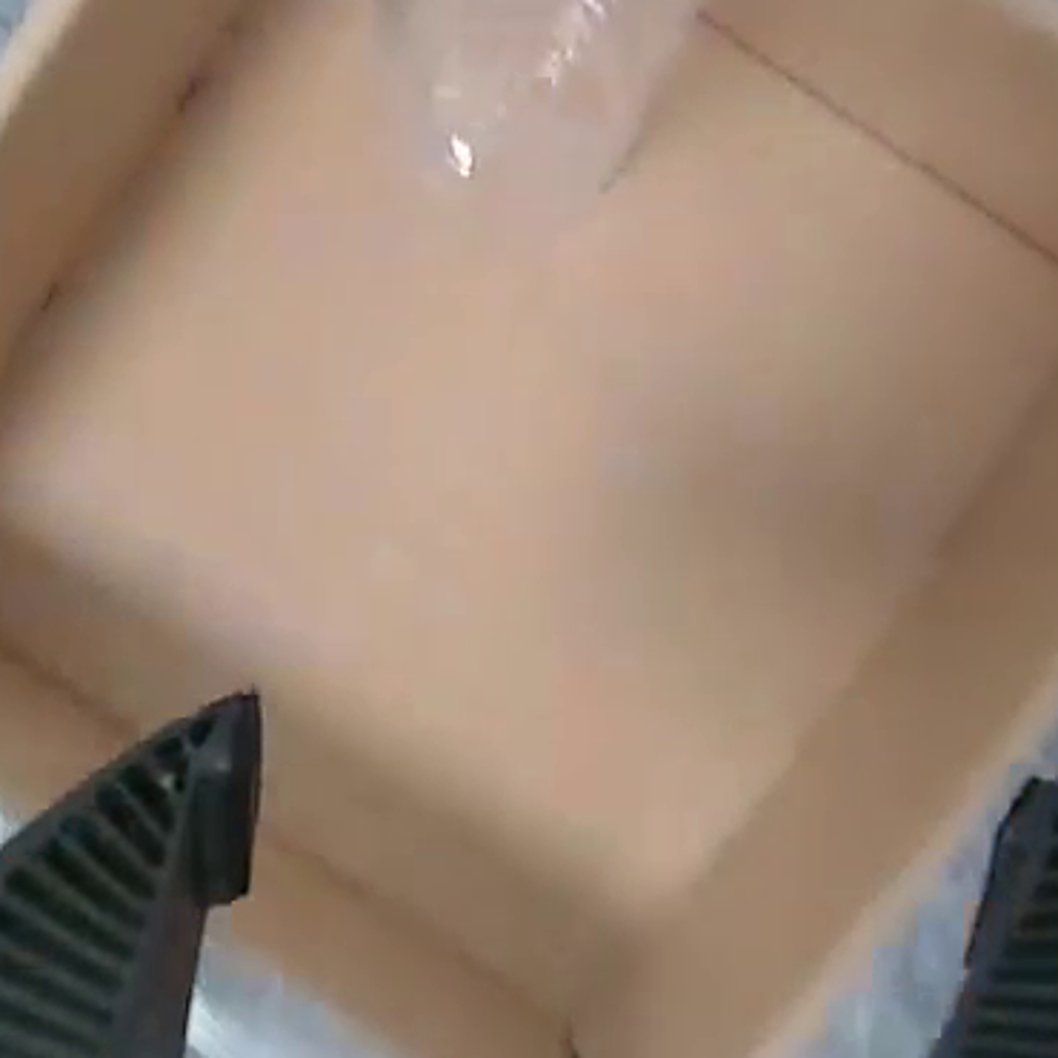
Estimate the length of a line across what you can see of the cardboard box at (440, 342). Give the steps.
Physical size ~ 15.5 cm
Opposite edges: (3, 60), (1041, 730)
Size in pixels = sqrt((1041 - 3)**2 + (730 - 60)**2) = 1235 px
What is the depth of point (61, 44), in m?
0.170
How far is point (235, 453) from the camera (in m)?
0.216
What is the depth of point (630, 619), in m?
0.215
